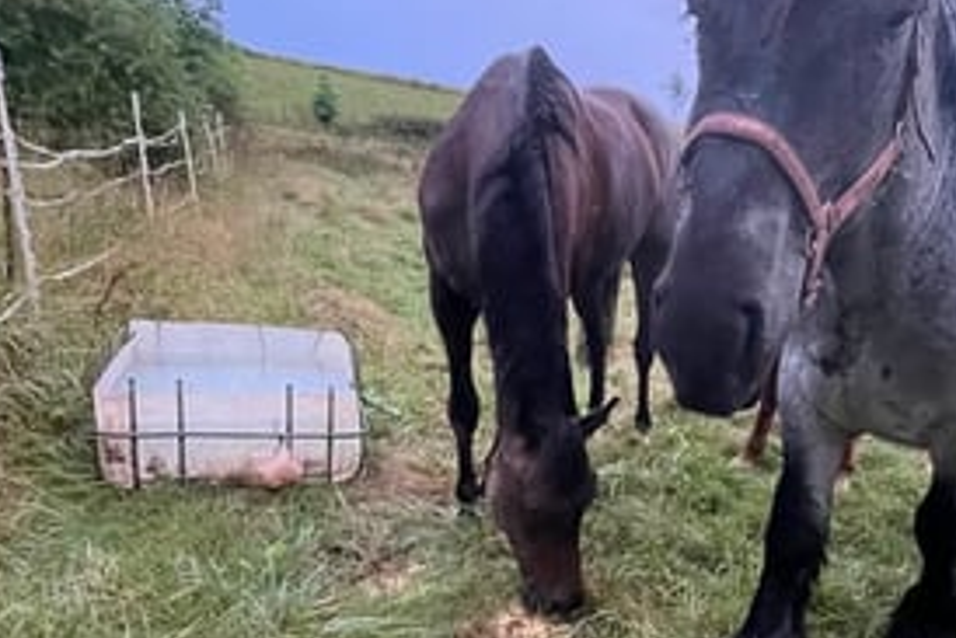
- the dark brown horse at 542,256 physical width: 55 cm
